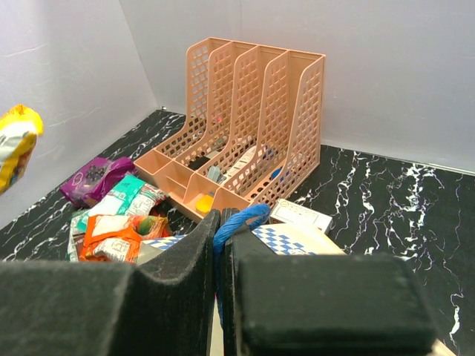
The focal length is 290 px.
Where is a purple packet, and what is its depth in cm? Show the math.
Position in the image: (86, 188)
Edge pixels: (70, 201), (123, 157)
Span in pixels = sqrt((123 - 70)**2 + (201 - 157)**2) = 69 px
Physical span ~ 16.2 cm
Depth = focal length * physical span / span in pixels = 290 * 16.2 / 69 = 68.1 cm
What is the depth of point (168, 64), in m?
0.935
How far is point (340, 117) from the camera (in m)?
0.742
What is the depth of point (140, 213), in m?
0.599
